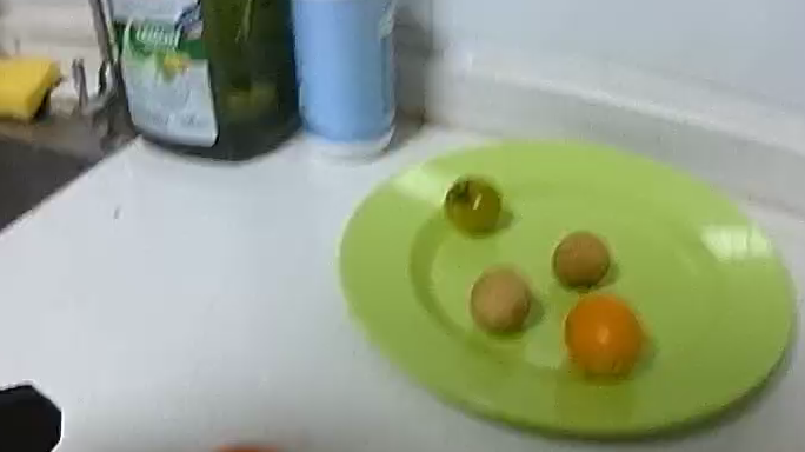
Which way, left or right, should the green plate at column 706, row 284 be dragged across the image to reach the yellow sponge at column 7, row 92?
=> Left.
Can you tell me if the yellow sponge at column 7, row 92 is right or left of the orange fruit at column 601, row 326 in this shot?
=> Left.
To put the yellow sponge at column 7, row 92 at the orange fruit at column 601, row 326, which way in the frame must it move? Answer with up or down.
=> Down.
The orange fruit at column 601, row 326 narrower than 20 millimetres? Yes or no?
=> No.
